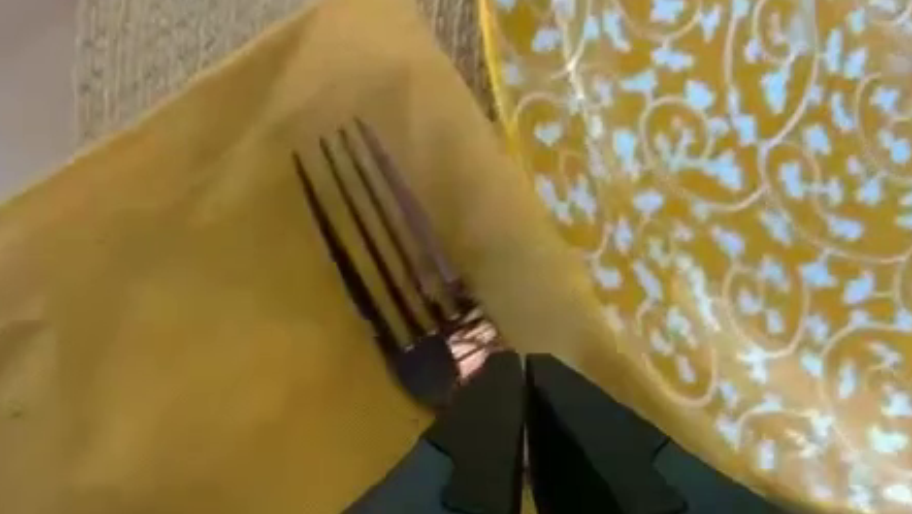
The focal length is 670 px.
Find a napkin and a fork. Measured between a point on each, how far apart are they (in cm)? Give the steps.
Napkin: at (106, 366), depth ≈ 10.3 cm
Fork: at (436, 354), depth ≈ 12.4 cm
Offset in the image plane ≈ 5.1 cm
Depth offset = 12.4 − 10.3 = 2.1 cm
Distance = √(offset in the image plane² + depth offset²) = √(5.1² + 2.1²) = 5.5 cm
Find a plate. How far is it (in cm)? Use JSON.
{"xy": [803, 73], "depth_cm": 16.6}
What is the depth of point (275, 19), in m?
0.128
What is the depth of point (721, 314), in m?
0.147
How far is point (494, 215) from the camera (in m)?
0.124
